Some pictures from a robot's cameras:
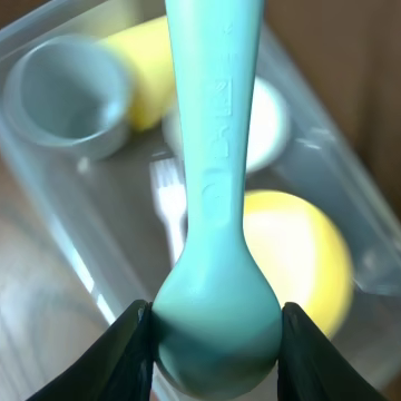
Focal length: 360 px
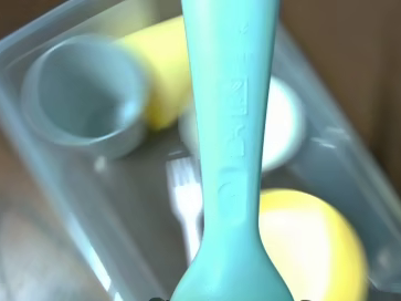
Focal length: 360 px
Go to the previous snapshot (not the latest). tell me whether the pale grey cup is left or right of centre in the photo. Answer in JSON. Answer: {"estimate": "left"}
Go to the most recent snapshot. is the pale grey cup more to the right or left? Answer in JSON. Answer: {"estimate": "left"}
